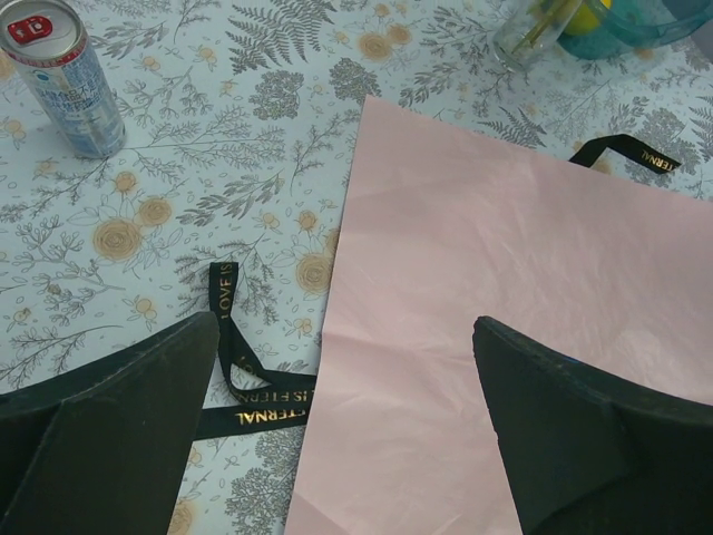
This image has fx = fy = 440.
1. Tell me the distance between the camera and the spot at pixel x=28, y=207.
376 millimetres
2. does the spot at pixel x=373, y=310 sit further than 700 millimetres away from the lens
Nope
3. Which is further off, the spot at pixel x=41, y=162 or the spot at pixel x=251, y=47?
The spot at pixel x=251, y=47
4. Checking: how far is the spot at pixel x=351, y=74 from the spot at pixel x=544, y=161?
257 millimetres
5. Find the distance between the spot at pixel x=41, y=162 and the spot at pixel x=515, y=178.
492 millimetres
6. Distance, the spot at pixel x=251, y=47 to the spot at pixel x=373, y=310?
314 millimetres
